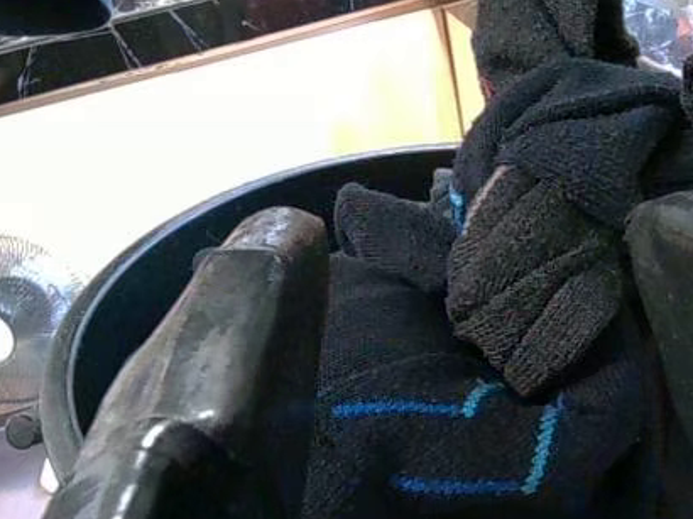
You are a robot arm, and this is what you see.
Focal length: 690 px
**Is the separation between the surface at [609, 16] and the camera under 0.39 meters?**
Yep.

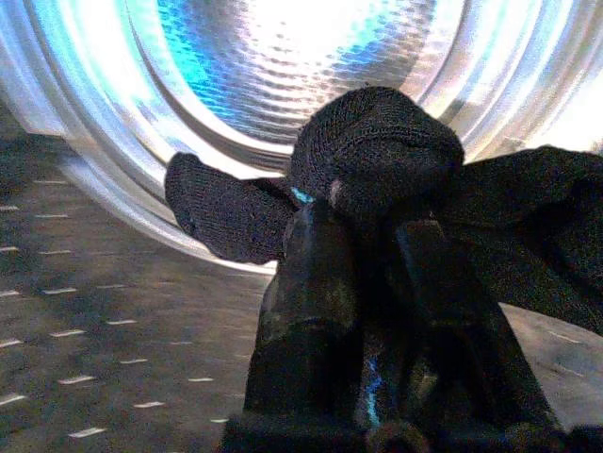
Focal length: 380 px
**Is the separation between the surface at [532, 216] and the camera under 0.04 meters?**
Nope.

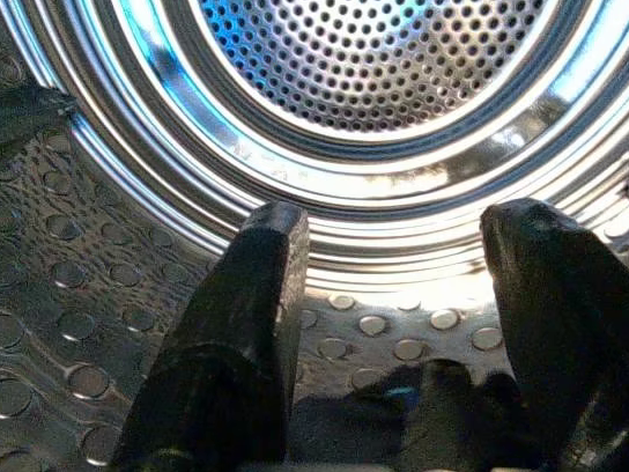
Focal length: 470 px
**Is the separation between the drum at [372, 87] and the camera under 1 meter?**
Yep.

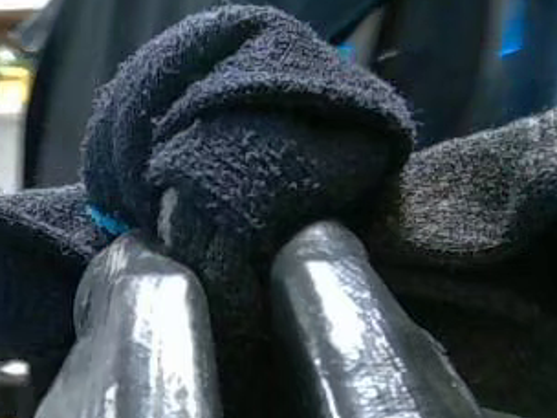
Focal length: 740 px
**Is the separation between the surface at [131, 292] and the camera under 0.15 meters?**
Yep.

